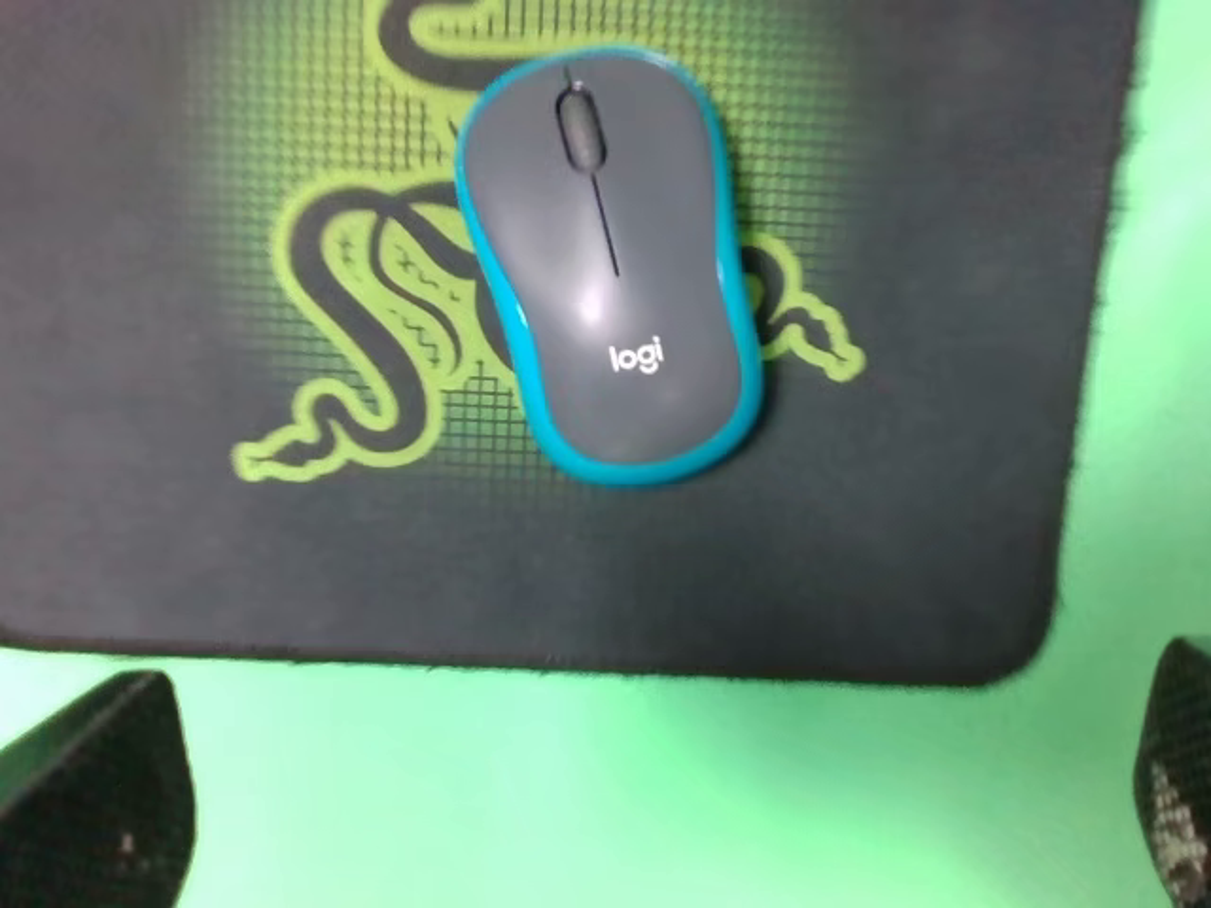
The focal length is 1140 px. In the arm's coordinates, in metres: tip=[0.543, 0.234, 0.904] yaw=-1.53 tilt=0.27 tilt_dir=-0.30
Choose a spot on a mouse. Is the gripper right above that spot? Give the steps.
Mouse: pixel (591, 159)
Going straight down, the gripper lands at: (568, 489)
Offset right in the image ≈ 0.005 m
Offset up in the image ≈ 0.075 m
Image right, in the arm's axes = (cos(yaw), sin(yaw)) = (cos(-1.53), sin(-1.53)) = (0.041, -0.999)
Image up, in the arm's axes = (-sin(yaw), cos(yaw)) = (0.999, 0.041)
Move = offset right · image right + offset up · image up = 0.005 · (0.041, -0.999) + 0.075 · (0.999, 0.041) = (0.075, -0.002) m
Target = tip + move = (0.543, 0.234) + (0.075, -0.002) = (0.618, 0.232) m
Distance to move = √(0.075² + (-0.002)²) = 0.075 m
Lined up (within 0.02 m)? 0.075 ≥ 0.02, so no
